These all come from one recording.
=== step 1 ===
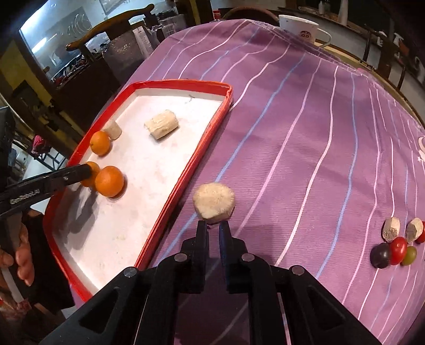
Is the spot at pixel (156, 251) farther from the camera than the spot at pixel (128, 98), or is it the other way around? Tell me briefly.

The spot at pixel (128, 98), it's more distant.

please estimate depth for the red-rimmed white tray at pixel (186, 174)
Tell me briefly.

That's 0.136 meters.

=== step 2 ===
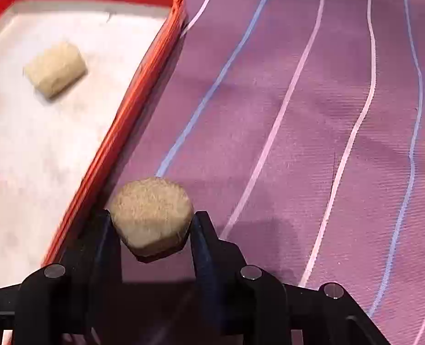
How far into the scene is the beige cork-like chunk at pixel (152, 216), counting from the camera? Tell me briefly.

About 0.106 meters.

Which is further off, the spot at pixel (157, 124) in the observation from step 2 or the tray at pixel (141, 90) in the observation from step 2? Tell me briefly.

That would be the spot at pixel (157, 124) in the observation from step 2.

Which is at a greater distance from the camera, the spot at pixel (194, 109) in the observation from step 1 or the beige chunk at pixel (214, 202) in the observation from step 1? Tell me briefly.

The spot at pixel (194, 109) in the observation from step 1, it's more distant.

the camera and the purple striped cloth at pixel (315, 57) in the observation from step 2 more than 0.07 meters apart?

yep

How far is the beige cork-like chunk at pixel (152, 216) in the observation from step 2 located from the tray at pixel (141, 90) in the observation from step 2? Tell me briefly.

About 0.061 meters apart.

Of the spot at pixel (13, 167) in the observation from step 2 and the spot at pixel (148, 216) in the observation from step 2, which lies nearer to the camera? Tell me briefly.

I'd say the spot at pixel (148, 216) in the observation from step 2.

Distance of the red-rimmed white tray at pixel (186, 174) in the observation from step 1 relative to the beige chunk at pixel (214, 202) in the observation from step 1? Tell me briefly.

Looks like 0.034 meters.

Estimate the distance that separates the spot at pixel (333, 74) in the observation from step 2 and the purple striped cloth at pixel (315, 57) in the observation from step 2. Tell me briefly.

Looks like 0.016 meters.

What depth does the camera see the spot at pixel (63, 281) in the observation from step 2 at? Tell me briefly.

0.070 meters.

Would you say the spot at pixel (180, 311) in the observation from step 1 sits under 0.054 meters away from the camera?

nope

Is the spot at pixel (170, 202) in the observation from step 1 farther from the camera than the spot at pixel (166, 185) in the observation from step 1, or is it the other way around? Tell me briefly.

The spot at pixel (166, 185) in the observation from step 1 is the more distant one.

